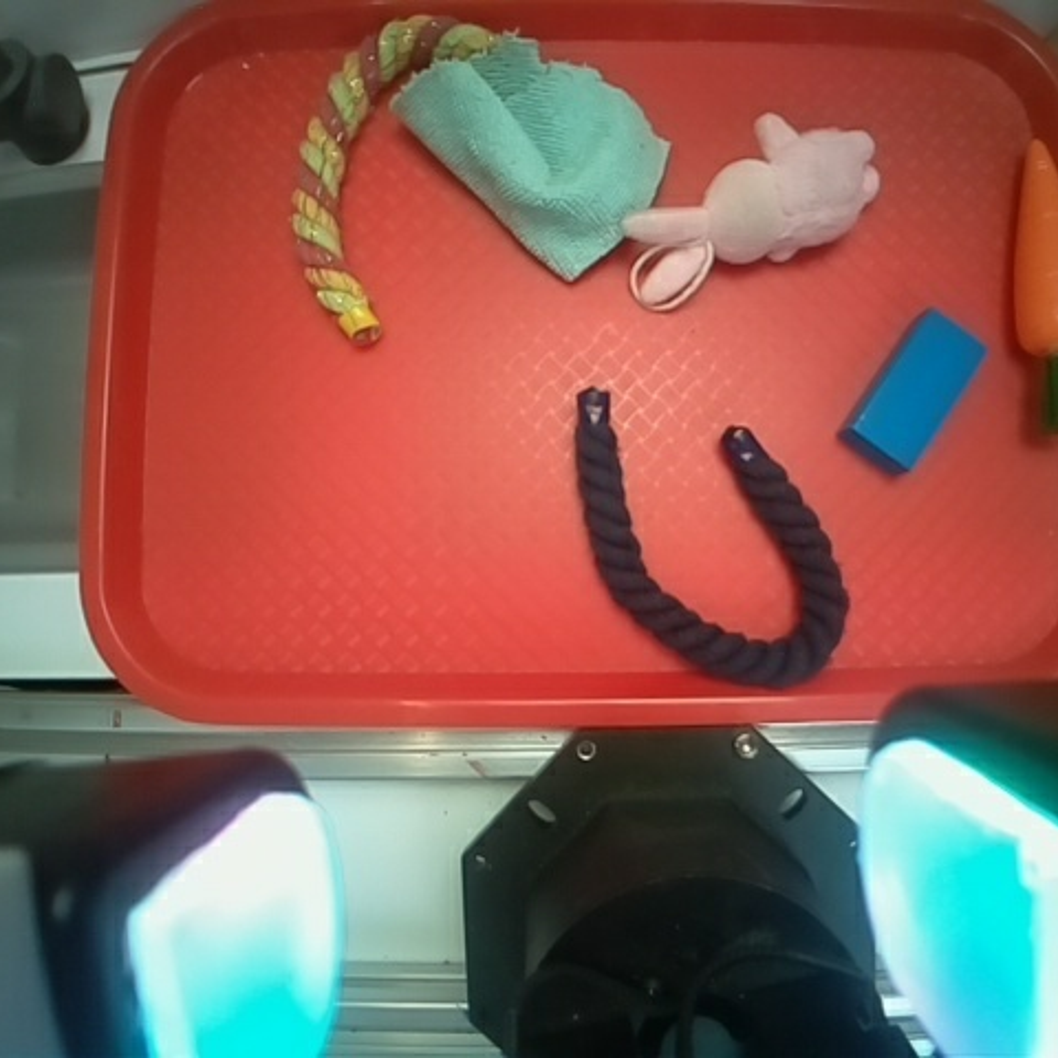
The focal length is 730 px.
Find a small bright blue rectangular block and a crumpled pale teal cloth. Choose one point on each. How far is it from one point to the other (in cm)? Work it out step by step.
Small bright blue rectangular block: at (918, 389), depth ≈ 27.7 cm
Crumpled pale teal cloth: at (545, 137), depth ≈ 26.9 cm
Gap across the image ≈ 17.1 cm
Depth gap = 27.7 − 26.9 = 0.8 cm
Total distance = √(gap across the image² + depth gap²) = √(17.1² + 0.8²) = 17.1 cm
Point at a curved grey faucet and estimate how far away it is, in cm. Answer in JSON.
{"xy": [3, 89], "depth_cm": 26.2}
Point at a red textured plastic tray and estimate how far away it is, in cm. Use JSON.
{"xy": [272, 552], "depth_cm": 28.5}
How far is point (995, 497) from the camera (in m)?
0.291
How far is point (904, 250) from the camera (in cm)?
29.6
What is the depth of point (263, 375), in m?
0.289
